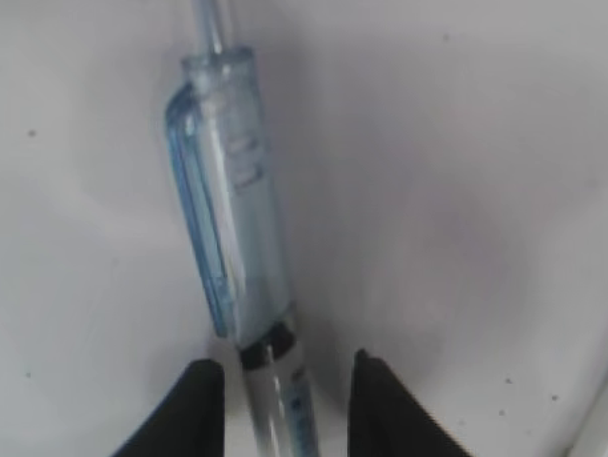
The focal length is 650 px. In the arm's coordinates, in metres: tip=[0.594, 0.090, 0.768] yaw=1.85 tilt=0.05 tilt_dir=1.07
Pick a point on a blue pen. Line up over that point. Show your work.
Blue pen: pixel (250, 337)
Spot straight below the gripper: (288, 405)
Gap right in the picture ≈ -0.007 m
Gap up in the picture ≈ 0.016 m
Picture right, in the arm's axes = (cos(yaw), sin(yaw)) = (cos(1.85), sin(1.85)) = (-0.276, 0.961)
Picture up, in the arm's axes = (-sin(yaw), cos(yaw)) = (-0.961, -0.276)
Move = gap right · picture right + gap up · picture up = -0.007 · (-0.276, 0.961) + 0.016 · (-0.961, -0.276) = (-0.013, -0.011) m
Target = tip + move = (0.594, 0.090) + (-0.013, -0.011) = (0.581, 0.079) m
Distance to move = √((-0.013)² + (-0.011)²) = 0.017 m
Lined up before the move (within 0.02 m)? 0.017 < 0.02, so yes
